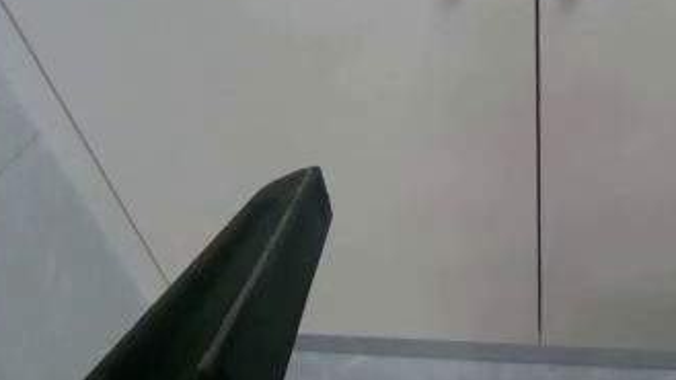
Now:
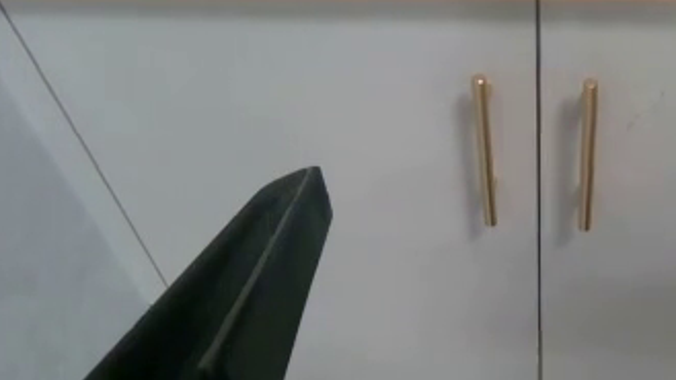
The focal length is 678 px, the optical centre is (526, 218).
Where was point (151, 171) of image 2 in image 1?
out of view
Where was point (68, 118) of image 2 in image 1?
out of view
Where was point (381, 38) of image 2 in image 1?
out of view
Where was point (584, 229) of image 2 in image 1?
out of view
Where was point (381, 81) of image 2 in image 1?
out of view
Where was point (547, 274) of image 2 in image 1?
[549, 62]
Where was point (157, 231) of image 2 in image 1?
out of view
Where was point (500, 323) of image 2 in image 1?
[488, 147]
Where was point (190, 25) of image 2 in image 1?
out of view
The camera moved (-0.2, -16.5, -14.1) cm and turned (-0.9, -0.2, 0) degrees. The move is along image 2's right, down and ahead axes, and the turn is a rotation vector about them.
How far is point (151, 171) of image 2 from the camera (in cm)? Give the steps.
Same point in image 1: out of view, so can't triangulate
Depth ≈ 53.1 cm
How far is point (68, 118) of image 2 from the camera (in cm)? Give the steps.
Same point in image 1: out of view, so can't triangulate
Depth ≈ 49.6 cm
